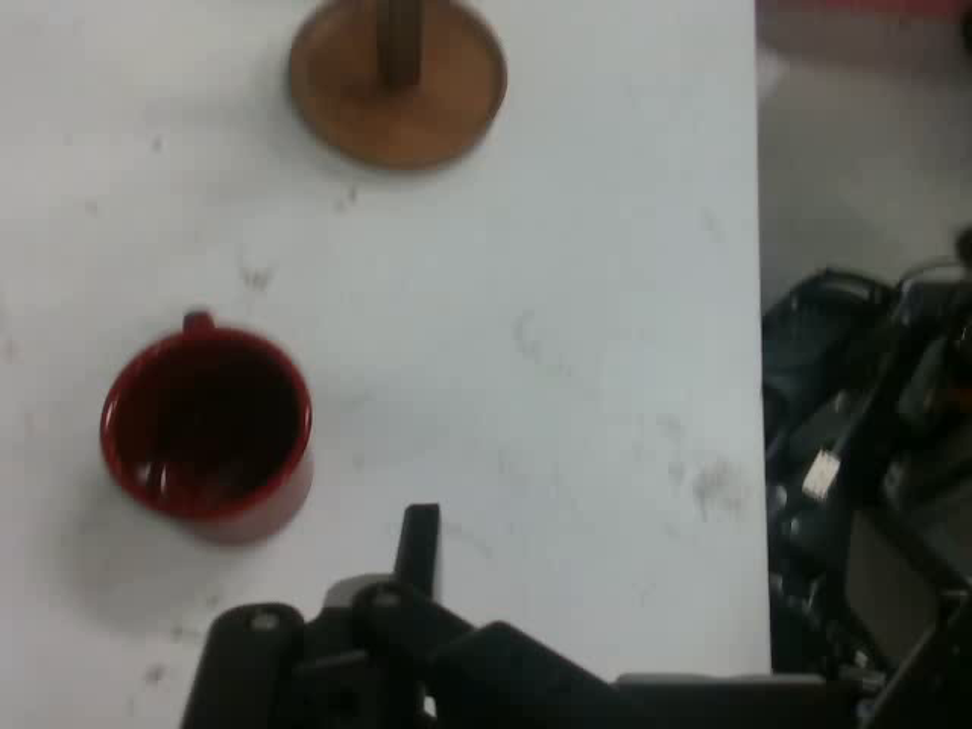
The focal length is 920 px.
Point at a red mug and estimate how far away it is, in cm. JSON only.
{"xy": [207, 410], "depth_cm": 52.7}
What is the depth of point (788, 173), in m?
1.32
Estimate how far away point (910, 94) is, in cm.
141.0
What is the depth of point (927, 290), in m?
0.90
